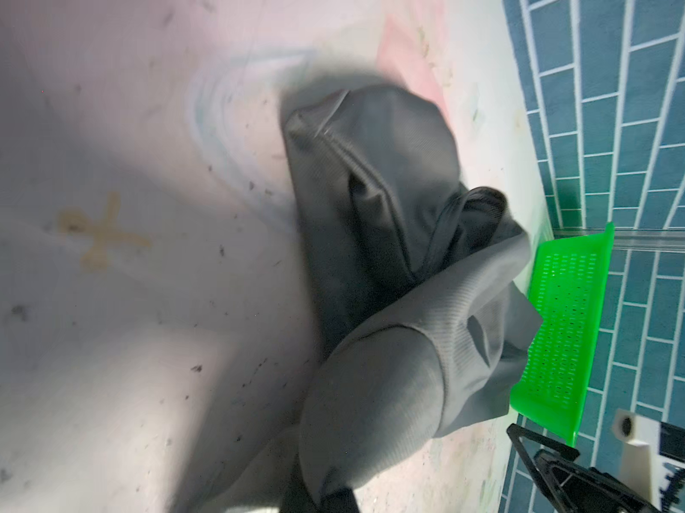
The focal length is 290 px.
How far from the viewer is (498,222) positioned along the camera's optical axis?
21.3 centimetres

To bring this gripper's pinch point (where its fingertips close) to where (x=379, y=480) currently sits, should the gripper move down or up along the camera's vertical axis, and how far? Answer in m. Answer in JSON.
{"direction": "down", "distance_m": 0.118}

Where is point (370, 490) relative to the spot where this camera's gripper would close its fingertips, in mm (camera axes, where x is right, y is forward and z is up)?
(31, 131, -118)

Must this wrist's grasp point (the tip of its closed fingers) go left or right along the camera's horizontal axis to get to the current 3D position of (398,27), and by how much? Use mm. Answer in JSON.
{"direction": "right", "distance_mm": 42}

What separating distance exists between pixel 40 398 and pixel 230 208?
80mm

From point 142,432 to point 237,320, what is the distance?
49mm

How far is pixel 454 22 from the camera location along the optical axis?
24.6 centimetres

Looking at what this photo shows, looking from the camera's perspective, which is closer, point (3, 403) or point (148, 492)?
point (3, 403)

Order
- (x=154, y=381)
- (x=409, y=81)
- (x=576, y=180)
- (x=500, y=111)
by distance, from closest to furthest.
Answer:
(x=154, y=381), (x=409, y=81), (x=500, y=111), (x=576, y=180)

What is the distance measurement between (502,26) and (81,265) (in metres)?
0.409

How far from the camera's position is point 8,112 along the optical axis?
0.066 metres

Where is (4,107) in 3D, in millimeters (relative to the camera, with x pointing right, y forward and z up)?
(-83, 65, 34)

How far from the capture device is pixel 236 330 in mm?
119

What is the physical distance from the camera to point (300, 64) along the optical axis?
13.3cm

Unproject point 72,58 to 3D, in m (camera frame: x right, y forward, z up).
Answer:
(-0.073, 0.075, 0.050)

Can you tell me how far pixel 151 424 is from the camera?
0.310 feet

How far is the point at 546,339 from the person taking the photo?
21.40 inches

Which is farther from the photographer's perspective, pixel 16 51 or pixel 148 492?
pixel 148 492

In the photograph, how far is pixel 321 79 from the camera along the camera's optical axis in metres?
0.143

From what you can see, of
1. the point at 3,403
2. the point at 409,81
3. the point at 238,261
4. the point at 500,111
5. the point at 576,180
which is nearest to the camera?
the point at 3,403

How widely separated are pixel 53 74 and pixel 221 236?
6.1cm

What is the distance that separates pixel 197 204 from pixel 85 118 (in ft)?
0.120

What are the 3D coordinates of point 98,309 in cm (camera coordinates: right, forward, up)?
(-7.6, 8.1, -1.5)

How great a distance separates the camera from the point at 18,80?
67 mm

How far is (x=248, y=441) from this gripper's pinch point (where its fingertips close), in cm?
5.8

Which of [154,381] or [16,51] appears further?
[154,381]

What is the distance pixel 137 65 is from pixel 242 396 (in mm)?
122
